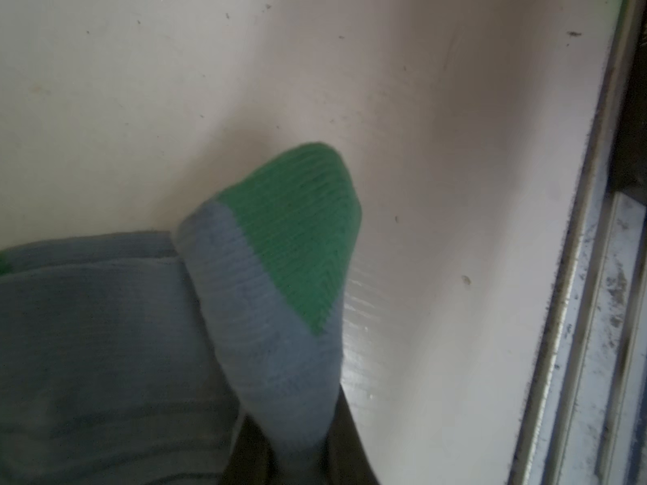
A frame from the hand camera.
Prompt: What's the distance to the spot at pixel 7,170 from the camera position?
Response: 8.4 centimeters.

Prompt: Give the depth of the spot at pixel 426,145 relative to the camera.
Response: 13.1 centimeters.

Prompt: In this image, is the spot at pixel 430,430 over 6 centimeters away from the camera? Yes or no?
Response: Yes.

Prompt: What's the camera's distance to the spot at pixel 490,353?
Response: 13.6 centimeters.

Prompt: Calculate the distance from the spot at pixel 426,145 to the spot at pixel 430,430.
Response: 12.0 centimeters.

